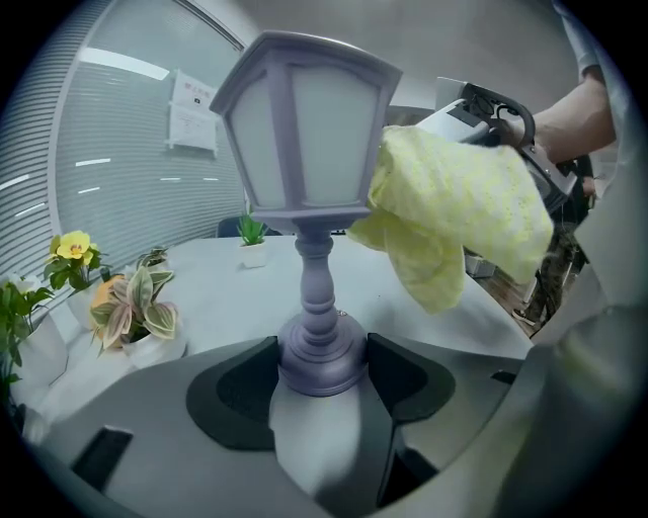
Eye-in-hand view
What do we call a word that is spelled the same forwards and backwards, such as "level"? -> Such a word is called a palindrome.
i need the depth for pixel (281, 256)
Report lengths in millimeters. No need to be exact. -> 339
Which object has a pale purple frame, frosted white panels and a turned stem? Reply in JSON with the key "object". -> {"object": "lantern-style lamp"}
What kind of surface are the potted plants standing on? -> They are standing on a white tabletop.
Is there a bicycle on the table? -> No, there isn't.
What is the depth value of pixel (201, 264) in millimeters? No need to be exact. -> 316
Do you think pixel (370, 354) or the lamp at pixel (305, 152) is closer to the camera? -> lamp at pixel (305, 152)
So how far away from us is pixel (281, 201) in this picture in millimeters? No need to be exact. -> 50
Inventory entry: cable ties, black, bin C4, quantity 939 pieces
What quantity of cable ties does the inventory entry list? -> The entry lists 939 pieces.
